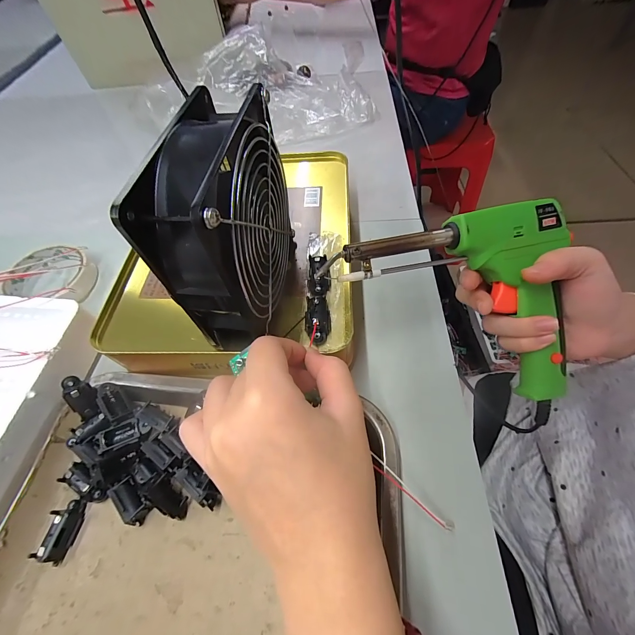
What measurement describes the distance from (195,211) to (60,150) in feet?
1.940

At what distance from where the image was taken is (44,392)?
23.0cm

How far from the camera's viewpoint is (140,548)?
19.8 cm

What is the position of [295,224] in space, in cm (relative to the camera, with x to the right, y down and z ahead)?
(-2.1, -8.8, 28.2)

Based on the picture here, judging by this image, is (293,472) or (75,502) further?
(75,502)

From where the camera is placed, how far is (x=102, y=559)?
7.75 inches

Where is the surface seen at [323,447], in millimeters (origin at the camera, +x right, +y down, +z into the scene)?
(2, 55, 127)

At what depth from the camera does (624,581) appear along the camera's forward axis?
208 mm

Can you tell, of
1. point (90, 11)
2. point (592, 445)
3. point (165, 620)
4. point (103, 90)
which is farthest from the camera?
point (103, 90)

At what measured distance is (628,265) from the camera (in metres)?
1.337

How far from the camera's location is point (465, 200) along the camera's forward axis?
1.067 m

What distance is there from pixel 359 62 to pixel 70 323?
2.094 ft

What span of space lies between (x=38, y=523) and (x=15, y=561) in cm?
2.0

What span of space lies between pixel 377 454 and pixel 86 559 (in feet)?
0.671

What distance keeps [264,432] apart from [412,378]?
161 millimetres

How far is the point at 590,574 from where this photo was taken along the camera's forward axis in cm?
22.6

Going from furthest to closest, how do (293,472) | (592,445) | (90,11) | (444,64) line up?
(444,64), (90,11), (592,445), (293,472)

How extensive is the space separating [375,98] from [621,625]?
2.092ft

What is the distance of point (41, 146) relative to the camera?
52.0 centimetres

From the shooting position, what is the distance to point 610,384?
27.7 cm

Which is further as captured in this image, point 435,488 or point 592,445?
point 592,445

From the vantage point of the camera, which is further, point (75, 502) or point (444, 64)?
point (444, 64)

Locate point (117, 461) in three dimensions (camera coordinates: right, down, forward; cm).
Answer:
(-14.2, 10.3, 21.4)
